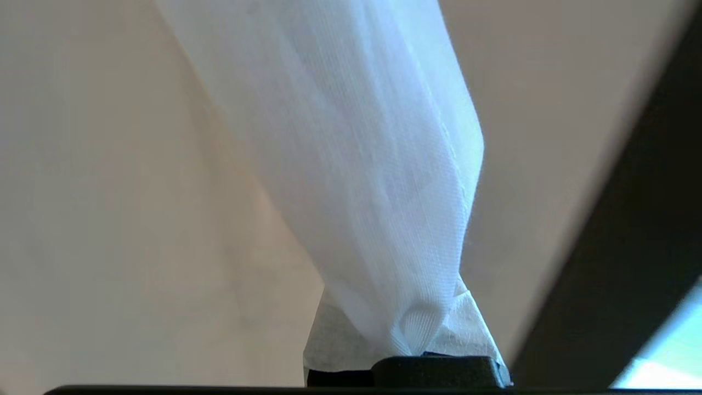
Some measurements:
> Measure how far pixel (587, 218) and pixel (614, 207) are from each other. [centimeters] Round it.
roughly 2 cm
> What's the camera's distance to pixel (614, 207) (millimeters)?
roughly 247 mm
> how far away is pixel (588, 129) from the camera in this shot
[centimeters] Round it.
roughly 22 cm
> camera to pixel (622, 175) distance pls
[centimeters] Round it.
roughly 24 cm
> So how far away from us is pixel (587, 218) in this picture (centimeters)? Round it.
roughly 25 cm
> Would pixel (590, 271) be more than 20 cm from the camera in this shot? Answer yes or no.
yes
